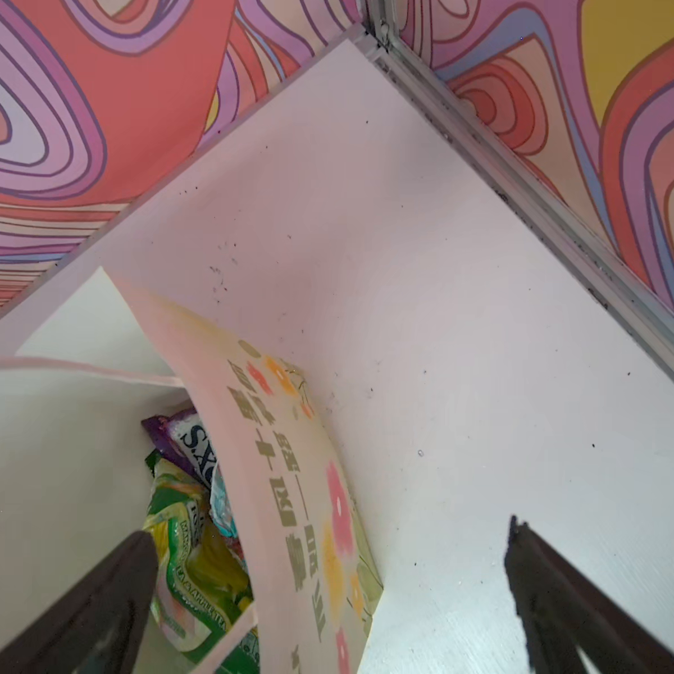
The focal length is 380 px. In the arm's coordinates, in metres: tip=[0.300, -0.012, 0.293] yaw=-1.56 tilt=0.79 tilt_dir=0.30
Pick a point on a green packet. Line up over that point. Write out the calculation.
Green packet: at (202, 597)
Going straight down, the gripper lands at: (403, 479)
Gap right in the picture ≈ -0.109 m
Gap up in the picture ≈ -0.054 m
Picture right, in the arm's axes = (cos(yaw), sin(yaw)) = (cos(-1.56), sin(-1.56)) = (0.011, -1.000)
Picture up, in the arm's axes = (-sin(yaw), cos(yaw)) = (1.000, 0.011)
Move = gap right × picture right + gap up × picture up = -0.109 × (0.011, -1.000) + (-0.054) × (1.000, 0.011) = (-0.055, 0.108) m
Target = tip + move = (0.300, -0.012) + (-0.055, 0.108) = (0.245, 0.096) m
Distance to move = √((-0.055)² + 0.108²) = 0.121 m
Lined up to begin with (within 0.02 m)? 0.121 ≥ 0.02, so no
